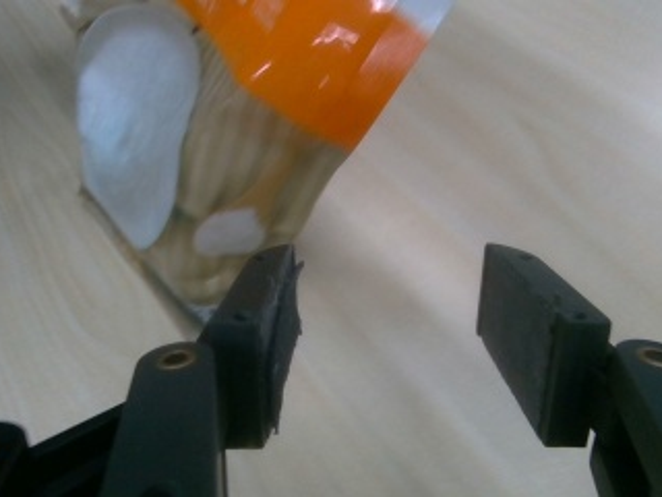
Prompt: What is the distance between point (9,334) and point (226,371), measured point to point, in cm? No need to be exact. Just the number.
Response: 18

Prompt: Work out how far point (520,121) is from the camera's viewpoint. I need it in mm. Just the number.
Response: 213

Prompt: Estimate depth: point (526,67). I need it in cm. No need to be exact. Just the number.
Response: 23

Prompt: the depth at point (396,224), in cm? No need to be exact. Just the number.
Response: 19

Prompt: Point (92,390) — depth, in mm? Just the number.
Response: 178

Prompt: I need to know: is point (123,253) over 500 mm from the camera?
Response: no

